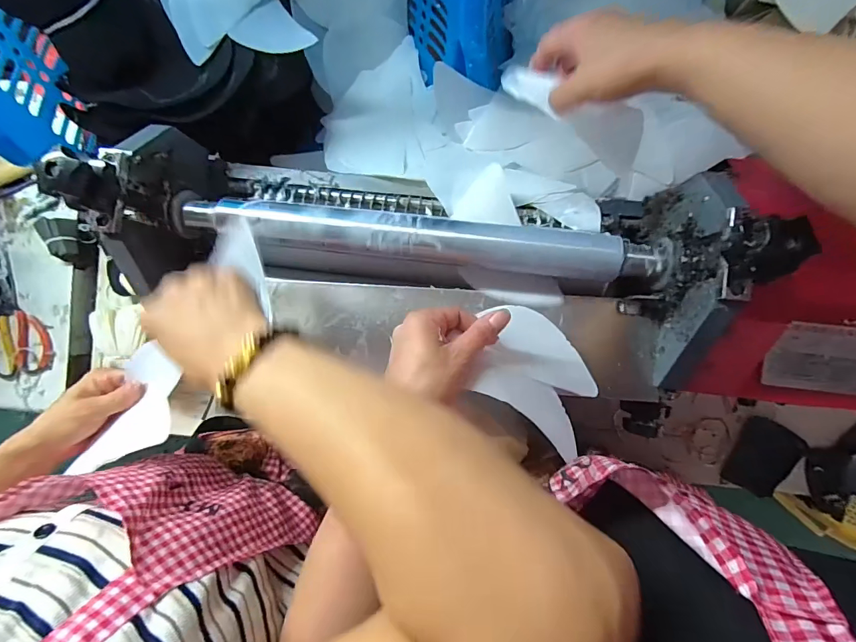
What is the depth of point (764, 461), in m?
0.567
